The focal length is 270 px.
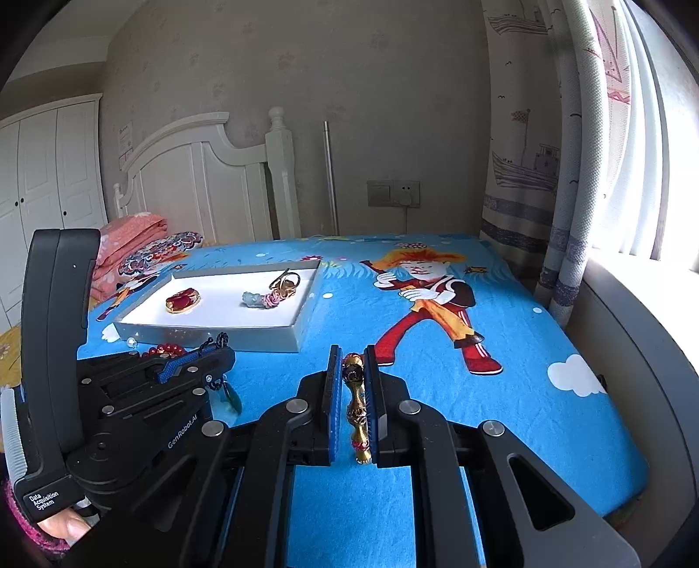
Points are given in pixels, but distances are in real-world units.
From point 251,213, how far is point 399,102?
697 mm

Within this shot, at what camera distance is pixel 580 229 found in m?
0.232

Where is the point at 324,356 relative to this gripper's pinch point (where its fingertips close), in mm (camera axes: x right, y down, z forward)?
(-27, 29, 127)

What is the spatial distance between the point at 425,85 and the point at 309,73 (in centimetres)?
42.0

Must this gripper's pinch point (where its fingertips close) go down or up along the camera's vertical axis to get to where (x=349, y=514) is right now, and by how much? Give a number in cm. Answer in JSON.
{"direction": "down", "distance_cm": 9.7}

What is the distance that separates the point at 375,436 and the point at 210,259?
60.6cm

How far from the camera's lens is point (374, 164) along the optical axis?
2.722 ft

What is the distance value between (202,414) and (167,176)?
146.7 centimetres

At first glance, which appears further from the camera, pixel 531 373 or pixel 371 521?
pixel 531 373

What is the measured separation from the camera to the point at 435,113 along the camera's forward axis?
69.3 centimetres

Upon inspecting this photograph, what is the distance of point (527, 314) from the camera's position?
0.926 feet

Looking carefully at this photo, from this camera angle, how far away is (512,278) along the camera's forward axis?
14.74 inches

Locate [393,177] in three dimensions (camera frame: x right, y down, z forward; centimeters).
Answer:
(13.7, -36.8, 83.1)

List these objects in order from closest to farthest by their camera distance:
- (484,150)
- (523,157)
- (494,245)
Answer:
(523,157), (494,245), (484,150)

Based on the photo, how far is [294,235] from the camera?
0.974 m

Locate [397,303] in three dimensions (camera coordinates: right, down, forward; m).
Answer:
(0.058, 0.019, 0.335)

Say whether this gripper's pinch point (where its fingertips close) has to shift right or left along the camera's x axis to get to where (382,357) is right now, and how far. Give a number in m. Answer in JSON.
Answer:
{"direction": "right", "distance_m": 0.028}

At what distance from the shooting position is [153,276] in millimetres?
509

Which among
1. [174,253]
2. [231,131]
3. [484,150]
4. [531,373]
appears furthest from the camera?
[231,131]

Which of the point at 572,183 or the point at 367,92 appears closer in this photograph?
the point at 572,183

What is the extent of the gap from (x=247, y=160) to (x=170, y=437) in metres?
1.053

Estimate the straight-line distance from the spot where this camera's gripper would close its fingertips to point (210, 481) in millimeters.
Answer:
93

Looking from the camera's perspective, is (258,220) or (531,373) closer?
(531,373)

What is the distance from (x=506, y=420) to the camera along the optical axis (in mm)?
163

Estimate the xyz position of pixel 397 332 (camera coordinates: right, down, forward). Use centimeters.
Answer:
(4.9, 4.6, 28.3)

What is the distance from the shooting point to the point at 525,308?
0.296 meters

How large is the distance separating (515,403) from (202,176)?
1300mm
